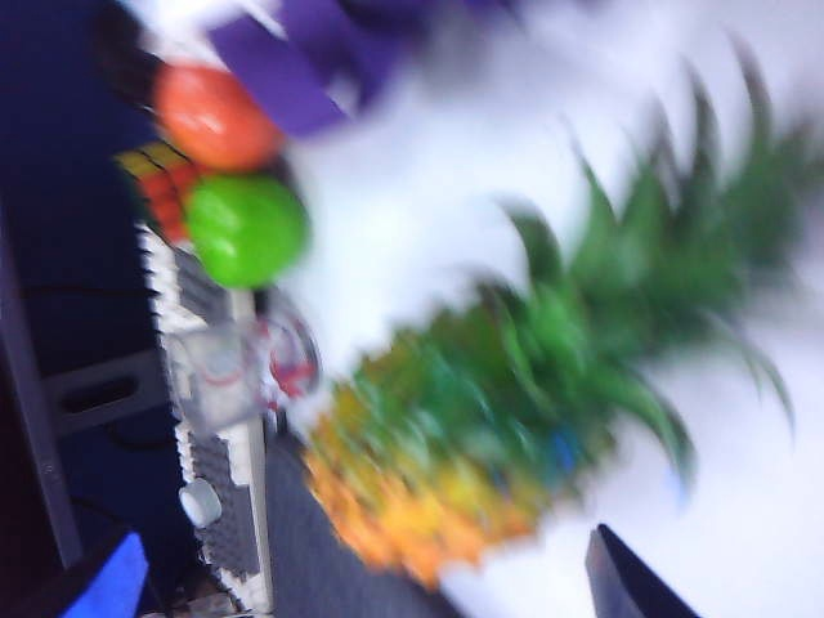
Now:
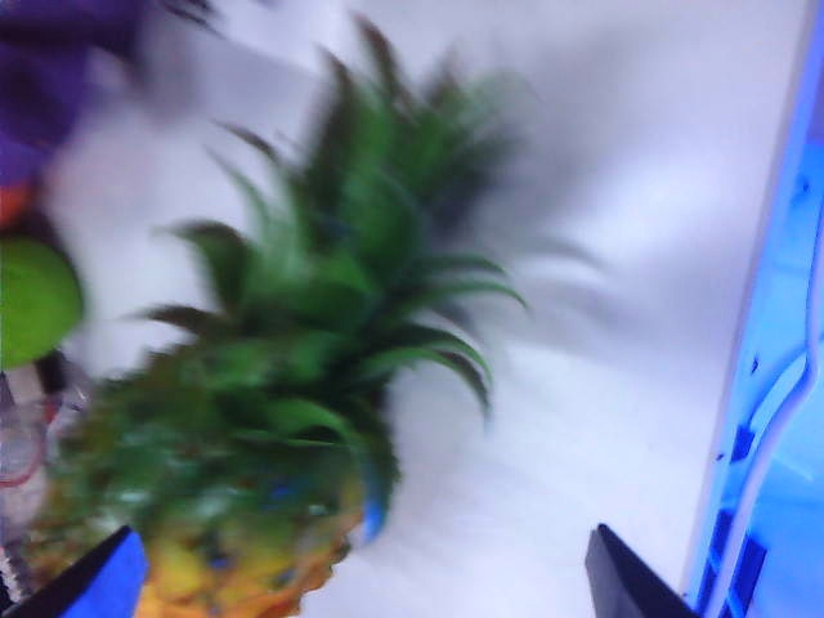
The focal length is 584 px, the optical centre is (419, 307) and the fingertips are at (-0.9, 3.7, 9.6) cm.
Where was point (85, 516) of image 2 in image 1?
[388, 426]
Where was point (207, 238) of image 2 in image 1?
[523, 221]
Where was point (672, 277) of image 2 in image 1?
out of view
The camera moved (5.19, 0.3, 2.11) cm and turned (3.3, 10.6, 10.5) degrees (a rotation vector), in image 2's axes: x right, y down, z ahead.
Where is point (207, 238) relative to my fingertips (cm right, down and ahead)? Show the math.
In image 1: (523, 221)
Lens distortion: small
With the camera's turn undone = (523, 221) rotated by (-3.3, -10.6, -10.5) degrees = (400, 249)
Parallax in x = 400 − 207 = 193 px
Pixels from centre = 400 − 419 = -19 px
Depth = (focal length × move right − pixels from centre × move ahead) ÷ parallax = (584 × 5.19 − (-19) × 2.11) ÷ 193 = (3030.96 − (-40.09)) ÷ 193 = 3071.05 ÷ 193 = 15.9 cm
Right of the camera = (x − centre x) × depth ÷ focal length = (207 − 419) × 15.9 ÷ 584 = -5.8 cm
Down from the camera = (y − centre y) × depth ÷ focal length = (238 − 307) × 15.9 ÷ 584 = -1.9 cm
Offset = (right, down, depth) − fingertips = (-5.8, -1.9, 15.9) − (-0.9, 3.7, 9.6) = (-4.9, -5.6, 6.3) cm
Would the fingertips close on that exact spot? no
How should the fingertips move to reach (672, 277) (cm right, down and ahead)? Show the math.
In image 1: out of view, so can't triangulate
Estimated depth ≈ 13.8 cm
Right of the camera = (x − centre x) × depth ÷ focal length = (672 − 419) × 13.8 ÷ 584 = 6.0 cm
Down from the camera = (y − centre y) × depth ÷ focal length = (277 − 307) × 13.8 ÷ 584 = -0.7 cm
Offset = (right, down, depth) − fingertips = (6.0, -0.7, 13.8) − (-0.9, 3.7, 9.6) = (6.9, -4.4, 4.2) cm
Would the fingertips close on that exact spot? no
